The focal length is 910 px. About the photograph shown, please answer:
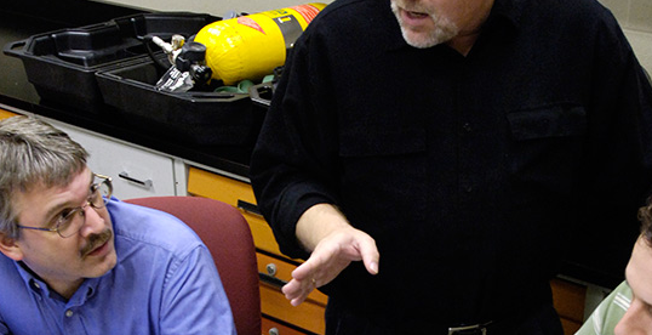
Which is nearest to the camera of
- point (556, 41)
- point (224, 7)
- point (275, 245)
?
point (556, 41)

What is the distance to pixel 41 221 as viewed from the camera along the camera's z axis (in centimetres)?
154

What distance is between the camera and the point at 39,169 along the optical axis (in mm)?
1530

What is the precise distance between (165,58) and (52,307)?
1146 millimetres

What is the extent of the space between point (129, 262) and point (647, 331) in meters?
0.91

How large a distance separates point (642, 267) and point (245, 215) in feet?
4.62

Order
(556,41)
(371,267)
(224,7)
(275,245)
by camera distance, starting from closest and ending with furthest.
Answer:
(371,267), (556,41), (275,245), (224,7)

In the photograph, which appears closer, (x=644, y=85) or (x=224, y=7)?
(x=644, y=85)

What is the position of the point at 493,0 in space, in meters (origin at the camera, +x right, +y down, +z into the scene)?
(0.28, -0.28, 1.50)

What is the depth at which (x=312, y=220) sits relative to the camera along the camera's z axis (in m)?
1.50

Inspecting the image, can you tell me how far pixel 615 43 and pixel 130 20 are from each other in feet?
5.77

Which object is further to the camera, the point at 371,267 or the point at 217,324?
the point at 217,324

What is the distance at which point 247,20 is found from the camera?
245cm

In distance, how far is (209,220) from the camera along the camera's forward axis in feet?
6.03

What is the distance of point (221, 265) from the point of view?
181 centimetres

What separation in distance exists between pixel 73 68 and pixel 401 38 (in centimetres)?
128

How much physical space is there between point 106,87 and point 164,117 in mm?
239

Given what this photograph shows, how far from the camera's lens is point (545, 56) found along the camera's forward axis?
150 cm

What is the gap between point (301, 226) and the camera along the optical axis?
1520 mm

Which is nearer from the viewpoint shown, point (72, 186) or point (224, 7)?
point (72, 186)

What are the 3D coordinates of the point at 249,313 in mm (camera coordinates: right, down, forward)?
(-150, 286, 1803)

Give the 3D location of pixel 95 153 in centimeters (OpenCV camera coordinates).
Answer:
(-65, -4, 263)

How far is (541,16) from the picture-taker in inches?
60.0
